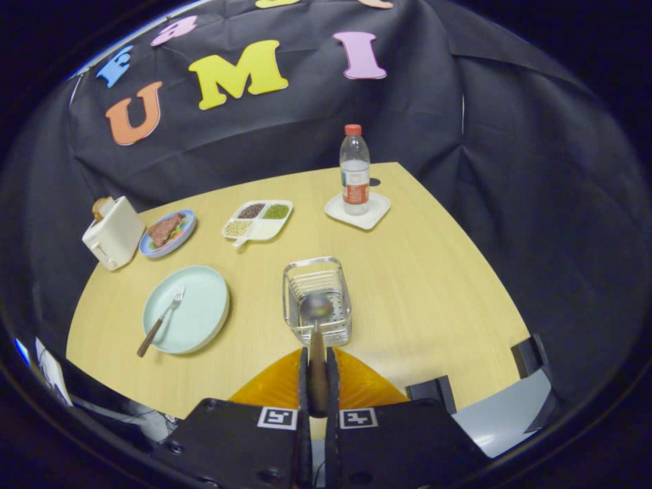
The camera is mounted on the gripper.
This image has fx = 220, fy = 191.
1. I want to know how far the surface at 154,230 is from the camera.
21.0 inches
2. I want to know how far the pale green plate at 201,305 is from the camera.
13.9 inches
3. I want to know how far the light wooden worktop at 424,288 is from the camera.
13.3 inches
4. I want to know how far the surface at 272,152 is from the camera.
31.6 inches
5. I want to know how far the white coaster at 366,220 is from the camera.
18.7 inches
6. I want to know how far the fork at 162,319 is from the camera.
12.2 inches
